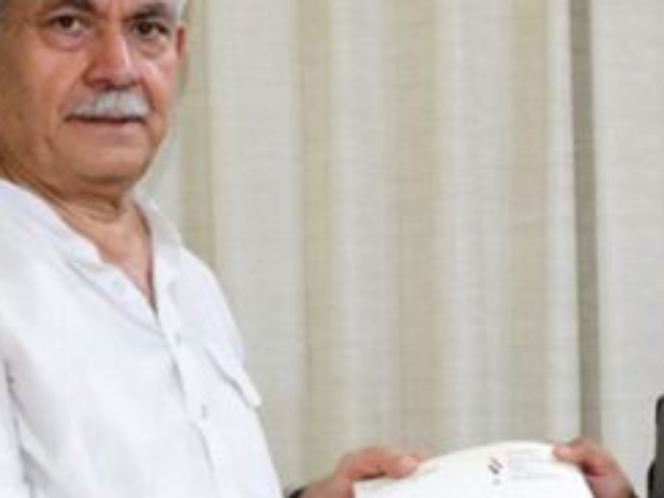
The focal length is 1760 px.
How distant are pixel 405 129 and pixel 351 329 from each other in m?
0.34

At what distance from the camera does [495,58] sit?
2.90 metres

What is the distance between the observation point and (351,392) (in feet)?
9.39

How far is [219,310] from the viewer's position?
2170 mm

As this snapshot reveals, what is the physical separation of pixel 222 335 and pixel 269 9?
97cm

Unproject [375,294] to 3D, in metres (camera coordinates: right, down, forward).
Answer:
(0.07, 0.07, 2.90)

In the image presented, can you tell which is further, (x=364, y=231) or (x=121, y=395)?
(x=364, y=231)

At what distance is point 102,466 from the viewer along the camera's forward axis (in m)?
1.81

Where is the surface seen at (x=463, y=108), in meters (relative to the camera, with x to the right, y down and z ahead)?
(0.21, -0.23, 2.86)

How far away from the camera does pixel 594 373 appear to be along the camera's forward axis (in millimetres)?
2867

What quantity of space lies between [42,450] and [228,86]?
123 cm

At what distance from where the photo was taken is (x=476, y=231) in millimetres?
2865

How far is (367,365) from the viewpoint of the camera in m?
2.88

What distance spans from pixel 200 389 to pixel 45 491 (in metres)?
0.22

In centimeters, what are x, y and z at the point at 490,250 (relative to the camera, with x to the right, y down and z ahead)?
(26, 0, 289)

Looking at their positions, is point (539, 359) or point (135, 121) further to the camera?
point (539, 359)

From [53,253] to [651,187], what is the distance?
1.24 metres

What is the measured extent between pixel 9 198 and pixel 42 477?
0.31 m

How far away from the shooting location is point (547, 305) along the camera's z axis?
9.23 ft

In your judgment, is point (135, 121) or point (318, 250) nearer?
point (135, 121)

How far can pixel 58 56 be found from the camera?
195cm
